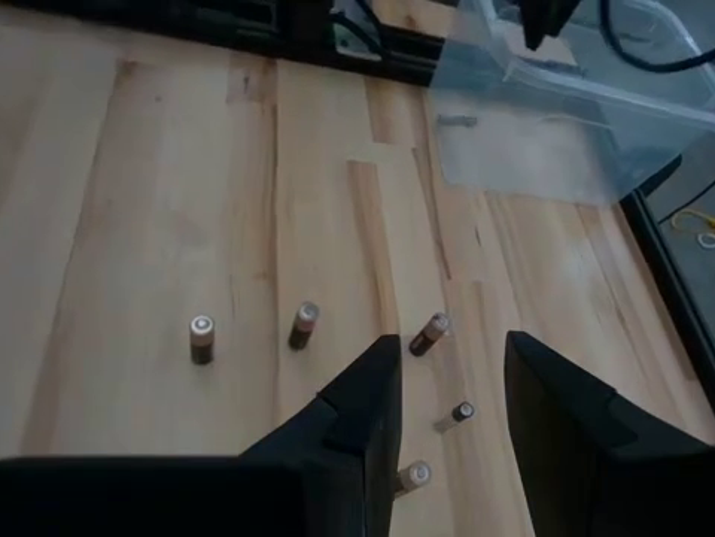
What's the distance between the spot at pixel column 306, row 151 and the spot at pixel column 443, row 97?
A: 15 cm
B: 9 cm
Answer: A
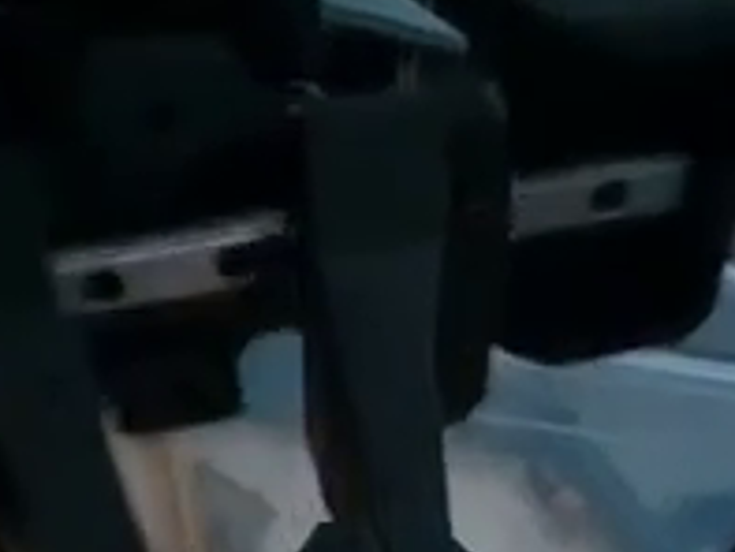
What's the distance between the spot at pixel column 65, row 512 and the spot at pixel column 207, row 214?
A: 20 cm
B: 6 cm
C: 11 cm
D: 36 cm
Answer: B
